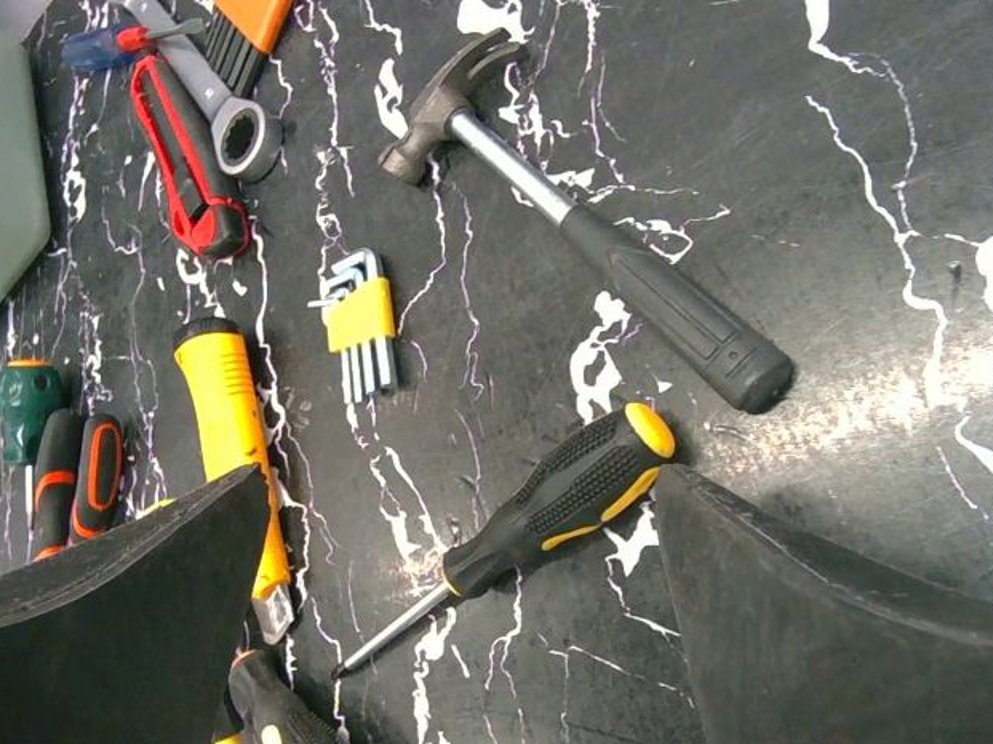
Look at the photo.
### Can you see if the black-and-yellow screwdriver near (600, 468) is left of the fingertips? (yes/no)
no

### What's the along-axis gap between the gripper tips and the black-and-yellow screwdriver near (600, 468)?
2.2 centimeters

